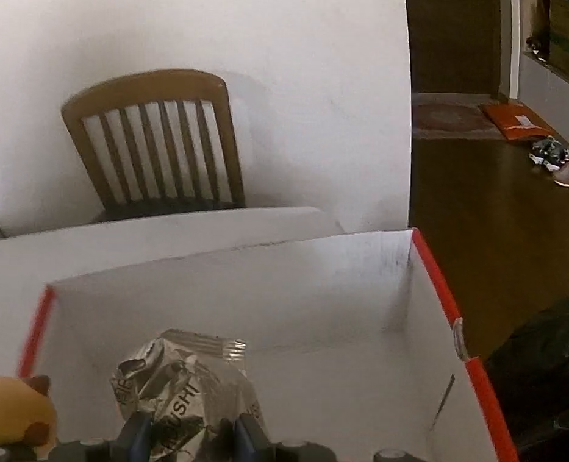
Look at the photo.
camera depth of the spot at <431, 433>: 29 cm.
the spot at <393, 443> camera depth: 29 cm.
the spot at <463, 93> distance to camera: 281 cm.
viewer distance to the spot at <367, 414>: 32 cm.
